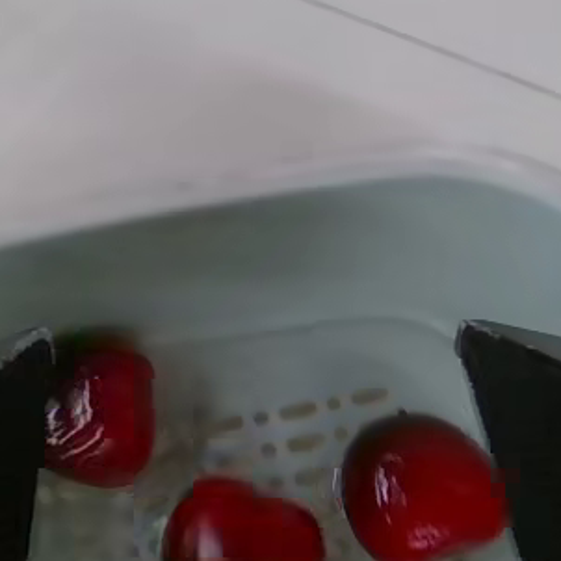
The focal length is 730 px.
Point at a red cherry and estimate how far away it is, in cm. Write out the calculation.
Pixel: (422, 489)
Endpoints: (395, 419), (443, 554)
Span in the image = √((443 - 395)² + (554 - 419)²) = 143 px
Real span ≈ 2.7 cm
Distance from the camera = focal length × real span / span in the image = 730 × 2.7 / 143 = 13.8 cm
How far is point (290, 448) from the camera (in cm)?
16.8
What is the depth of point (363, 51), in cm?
22.4
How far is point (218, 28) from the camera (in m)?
0.229
